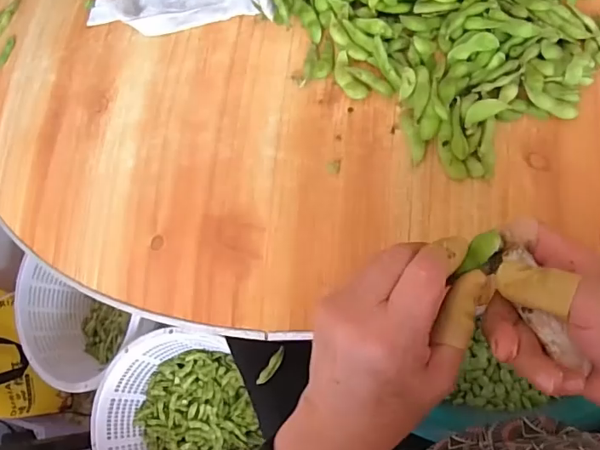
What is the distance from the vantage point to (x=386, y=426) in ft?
0.84

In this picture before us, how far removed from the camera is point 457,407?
492 mm

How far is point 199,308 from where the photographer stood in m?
0.39

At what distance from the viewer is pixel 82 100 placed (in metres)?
0.49

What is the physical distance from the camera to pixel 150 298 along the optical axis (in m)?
0.41

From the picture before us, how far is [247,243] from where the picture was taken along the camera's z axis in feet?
1.29

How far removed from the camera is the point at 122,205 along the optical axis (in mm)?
441

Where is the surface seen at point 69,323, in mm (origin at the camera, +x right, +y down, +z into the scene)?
(-594, 240, 1230)

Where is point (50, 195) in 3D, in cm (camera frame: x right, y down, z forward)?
(-24.7, -3.1, 47.6)

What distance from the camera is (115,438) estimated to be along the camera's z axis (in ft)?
3.15

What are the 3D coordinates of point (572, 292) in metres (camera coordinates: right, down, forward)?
(0.131, 0.032, 0.228)

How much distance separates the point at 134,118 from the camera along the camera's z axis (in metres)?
0.46
